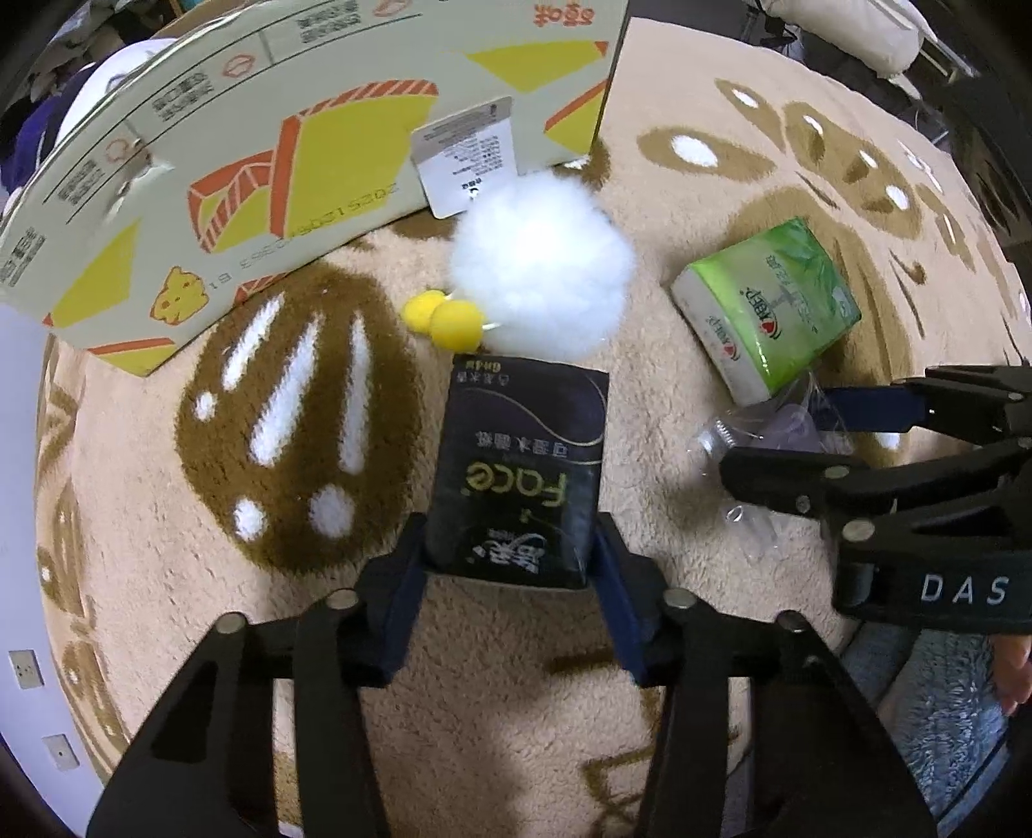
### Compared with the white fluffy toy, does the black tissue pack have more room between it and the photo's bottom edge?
no

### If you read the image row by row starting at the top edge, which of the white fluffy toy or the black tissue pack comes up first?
the white fluffy toy

